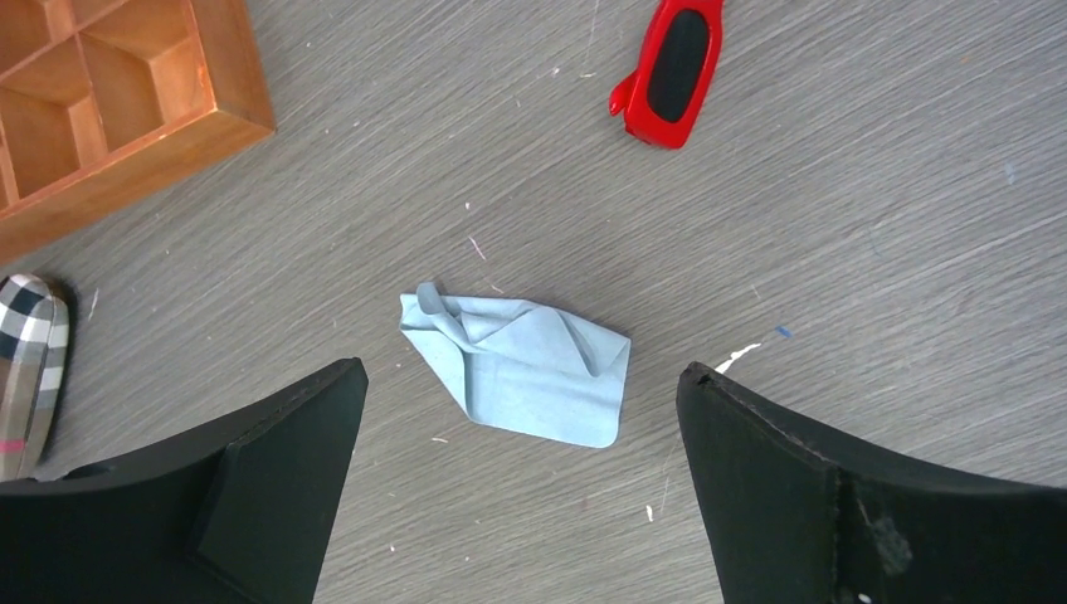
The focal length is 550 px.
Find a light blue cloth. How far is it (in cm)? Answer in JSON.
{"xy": [527, 364], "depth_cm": 29.8}
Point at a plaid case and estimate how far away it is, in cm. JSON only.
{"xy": [34, 324], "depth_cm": 37.9}
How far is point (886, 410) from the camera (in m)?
0.250
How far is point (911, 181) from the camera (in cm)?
24.6
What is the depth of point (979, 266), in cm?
23.8
